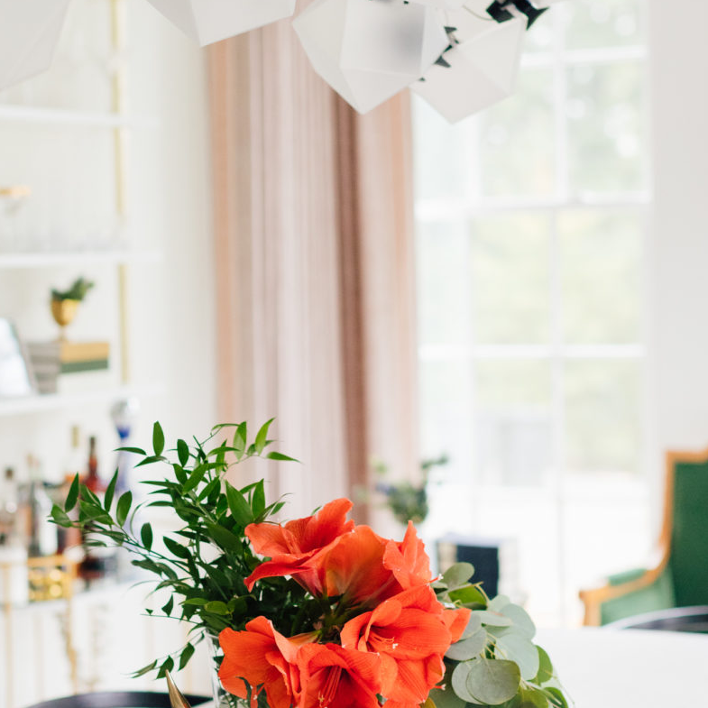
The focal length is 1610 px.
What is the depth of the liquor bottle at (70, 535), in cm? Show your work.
Edges: (70, 427), (70, 548)
True size ≈ 30.2 cm
Apparent size = 548 − 427 = 121 px
Depth = focal length × true size / apparent size = 1610 × 30.2 / 121 = 401.8 cm
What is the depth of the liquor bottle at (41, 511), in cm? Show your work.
Edges: (36, 457), (37, 556)
True size ≈ 24.4 cm
Apparent size = √((37 − 36)² + (556 − 457)²) = 99 px
Depth = focal length × true size / apparent size = 1610 × 24.4 / 99 = 396.8 cm
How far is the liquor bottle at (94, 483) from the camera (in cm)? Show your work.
Edges: (91, 435), (90, 585)
True size ≈ 37.7 cm
Apparent size = √((91 − 90)² + (585 − 435)²) = 150 px
Depth = focal length × true size / apparent size = 1610 × 37.7 / 150 = 404.6 cm
